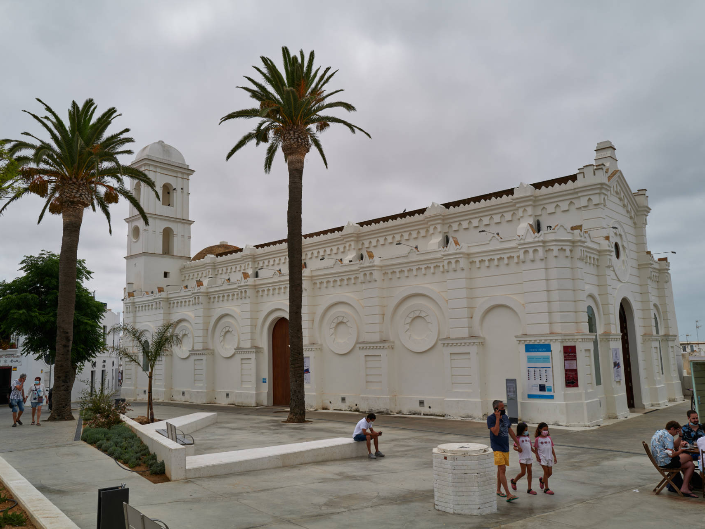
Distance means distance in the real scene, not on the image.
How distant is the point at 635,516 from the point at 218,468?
7801 millimetres

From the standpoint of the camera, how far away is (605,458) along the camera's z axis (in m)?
13.8

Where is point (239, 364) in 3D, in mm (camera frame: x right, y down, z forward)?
(-6659, 5846, 31517)

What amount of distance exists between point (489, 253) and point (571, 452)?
921 cm

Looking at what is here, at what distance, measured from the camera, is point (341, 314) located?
2696cm

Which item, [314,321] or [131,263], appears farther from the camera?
[131,263]

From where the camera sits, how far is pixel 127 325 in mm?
38580

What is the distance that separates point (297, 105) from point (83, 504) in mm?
17807

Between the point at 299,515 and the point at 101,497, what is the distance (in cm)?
323

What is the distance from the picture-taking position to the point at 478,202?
26.7m

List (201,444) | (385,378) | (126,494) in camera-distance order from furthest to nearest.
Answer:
1. (385,378)
2. (201,444)
3. (126,494)

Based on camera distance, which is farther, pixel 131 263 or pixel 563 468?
pixel 131 263

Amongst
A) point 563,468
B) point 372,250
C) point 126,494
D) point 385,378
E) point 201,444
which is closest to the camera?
point 126,494

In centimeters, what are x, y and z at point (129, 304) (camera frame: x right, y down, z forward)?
(-1633, 294, 3914)

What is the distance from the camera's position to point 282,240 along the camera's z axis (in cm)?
3646

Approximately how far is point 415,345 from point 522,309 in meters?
5.18

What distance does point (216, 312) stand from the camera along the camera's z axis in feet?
109

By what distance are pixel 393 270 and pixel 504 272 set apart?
5.47m

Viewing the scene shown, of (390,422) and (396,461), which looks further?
(390,422)

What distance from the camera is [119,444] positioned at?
45.2ft

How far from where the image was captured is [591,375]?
20.2 m

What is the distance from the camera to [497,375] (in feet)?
70.5

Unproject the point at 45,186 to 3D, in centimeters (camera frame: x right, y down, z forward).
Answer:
(-1325, -338, 2293)
